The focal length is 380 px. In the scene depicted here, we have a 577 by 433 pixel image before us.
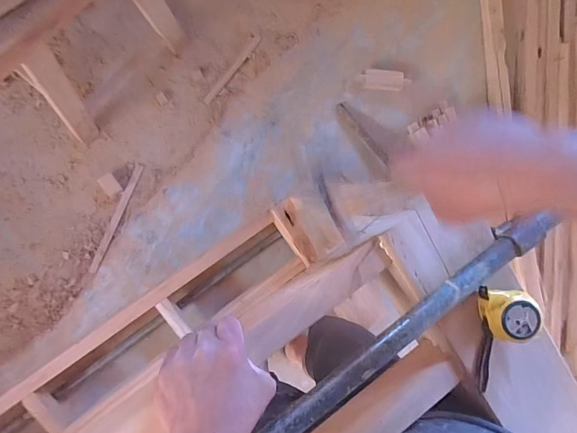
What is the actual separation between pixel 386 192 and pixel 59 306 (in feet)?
3.470

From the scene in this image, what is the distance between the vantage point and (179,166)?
1.176 meters

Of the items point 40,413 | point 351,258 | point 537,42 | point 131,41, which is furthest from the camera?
point 537,42

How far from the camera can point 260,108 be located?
3.923 ft

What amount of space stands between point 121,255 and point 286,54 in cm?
81.7

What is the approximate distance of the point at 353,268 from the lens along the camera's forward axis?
397 mm

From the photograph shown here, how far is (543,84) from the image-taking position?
1.288 m

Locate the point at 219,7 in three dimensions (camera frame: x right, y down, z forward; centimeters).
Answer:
(-22.4, -68.1, 123.4)

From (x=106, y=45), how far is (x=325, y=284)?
3.707 feet

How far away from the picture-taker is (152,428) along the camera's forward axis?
366 millimetres

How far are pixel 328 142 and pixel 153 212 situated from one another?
58.6 centimetres

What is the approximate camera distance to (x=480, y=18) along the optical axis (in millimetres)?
1246

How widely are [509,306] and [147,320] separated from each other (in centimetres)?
93.0

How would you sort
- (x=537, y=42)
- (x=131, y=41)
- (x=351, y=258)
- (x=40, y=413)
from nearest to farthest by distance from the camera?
1. (x=351, y=258)
2. (x=40, y=413)
3. (x=131, y=41)
4. (x=537, y=42)

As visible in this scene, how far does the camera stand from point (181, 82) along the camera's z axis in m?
1.181

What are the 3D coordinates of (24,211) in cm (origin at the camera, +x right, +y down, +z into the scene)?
(-77.5, -1.6, 111.0)

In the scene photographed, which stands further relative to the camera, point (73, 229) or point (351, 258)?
point (73, 229)

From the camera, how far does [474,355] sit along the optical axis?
0.430 m

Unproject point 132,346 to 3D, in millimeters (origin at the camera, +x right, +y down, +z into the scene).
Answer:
(-449, 373, 1087)

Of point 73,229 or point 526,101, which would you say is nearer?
point 73,229

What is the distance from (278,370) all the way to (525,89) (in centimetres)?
124.9

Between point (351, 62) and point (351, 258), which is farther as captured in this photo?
point (351, 62)

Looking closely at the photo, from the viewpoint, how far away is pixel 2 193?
3.621ft
